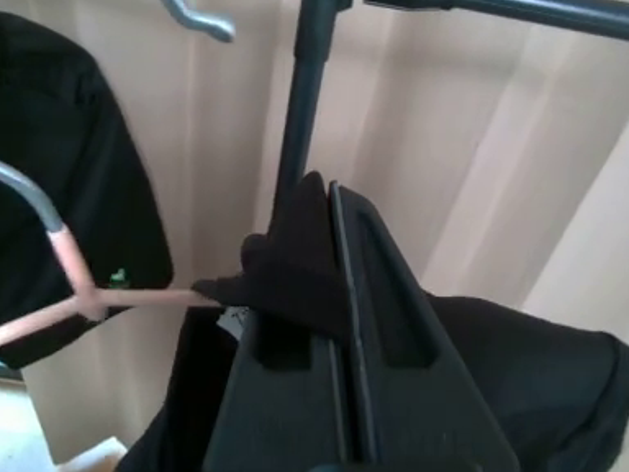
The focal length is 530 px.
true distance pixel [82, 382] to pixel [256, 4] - 33.4 inches
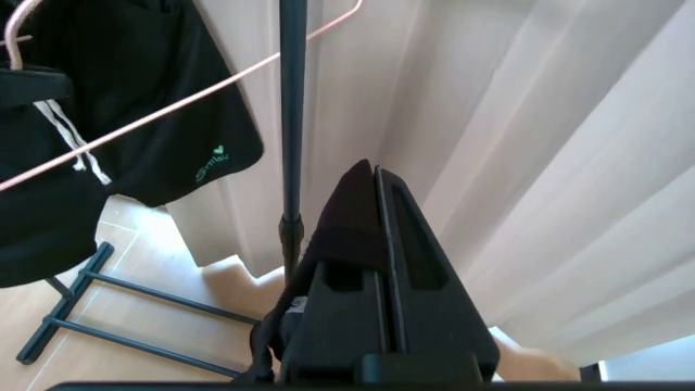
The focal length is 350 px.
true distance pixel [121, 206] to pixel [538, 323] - 63.1 inches
